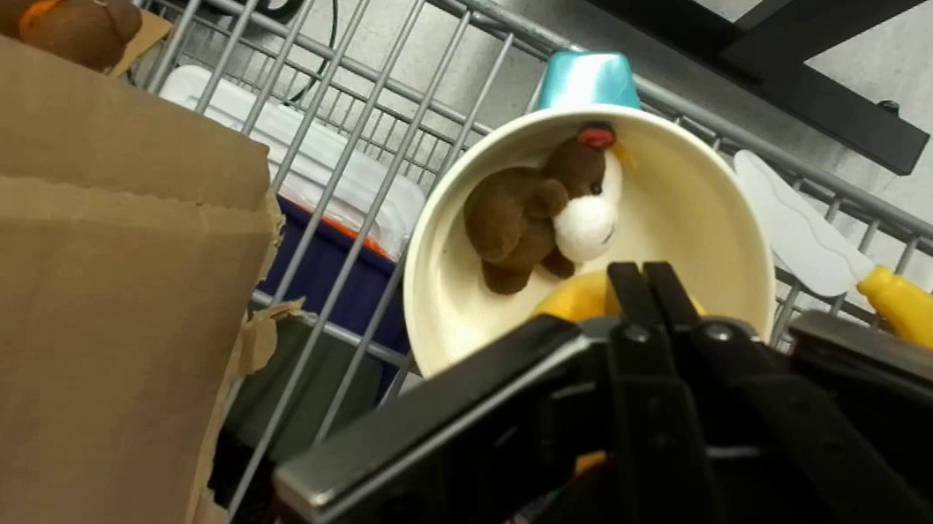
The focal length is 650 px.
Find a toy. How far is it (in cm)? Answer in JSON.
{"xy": [539, 211], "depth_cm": 22.7}
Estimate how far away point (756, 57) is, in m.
0.862
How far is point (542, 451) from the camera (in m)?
0.121
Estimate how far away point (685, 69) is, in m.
1.003
